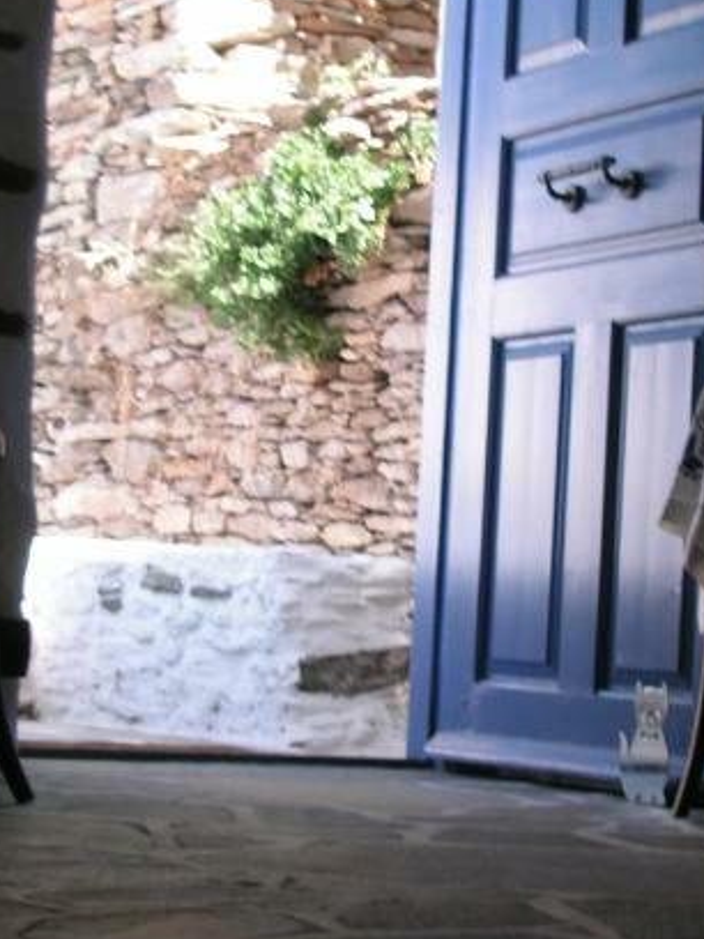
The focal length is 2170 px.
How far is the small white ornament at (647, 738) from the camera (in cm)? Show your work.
Edge pixels: (644, 684), (644, 805)
Actual span ≈ 21.8 cm
Span in the image = 805 - 684 = 121 px
Depth = focal length * actual span / span in the image = 2170 * 21.8 / 121 = 391.0 cm
